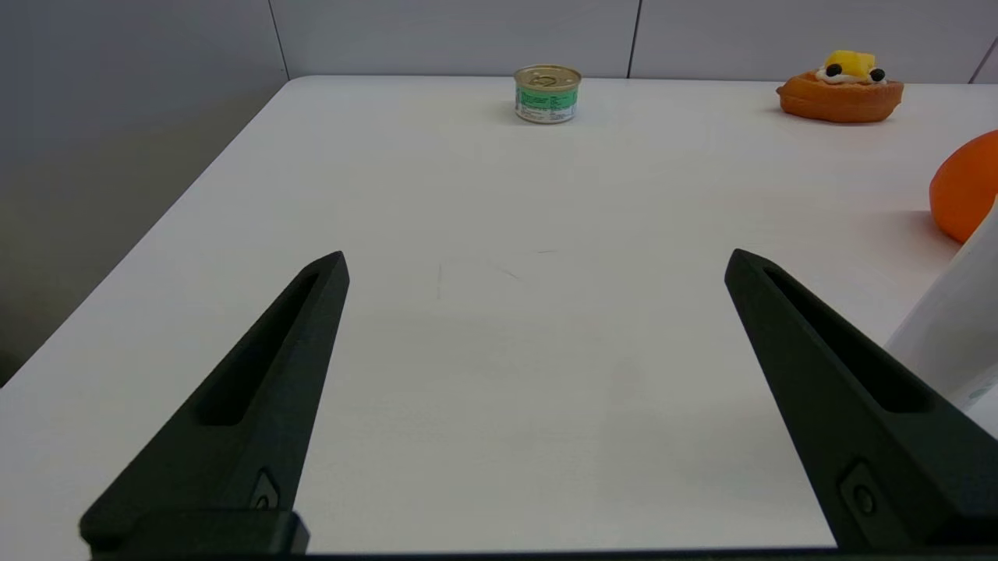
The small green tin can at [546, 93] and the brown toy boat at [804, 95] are 26.1 cm apart.
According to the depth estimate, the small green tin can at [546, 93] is 47.0 cm from the camera.
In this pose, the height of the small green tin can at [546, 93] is 3.6 cm.
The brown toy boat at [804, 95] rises 3.5 cm from the table.
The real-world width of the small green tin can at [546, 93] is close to 5.8 cm.
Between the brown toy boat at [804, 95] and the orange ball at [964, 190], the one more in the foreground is the orange ball.
